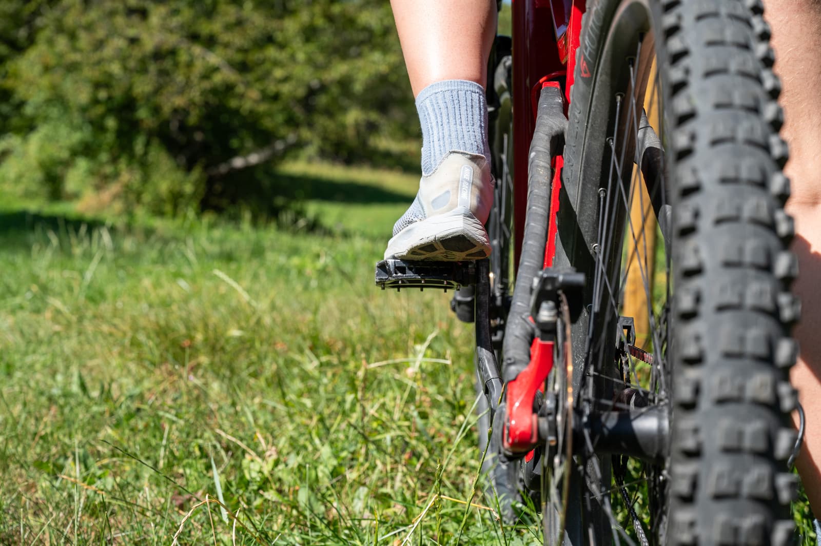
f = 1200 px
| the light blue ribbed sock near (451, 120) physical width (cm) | 10 |
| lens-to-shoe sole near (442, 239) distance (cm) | 112 |
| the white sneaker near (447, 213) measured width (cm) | 12 |
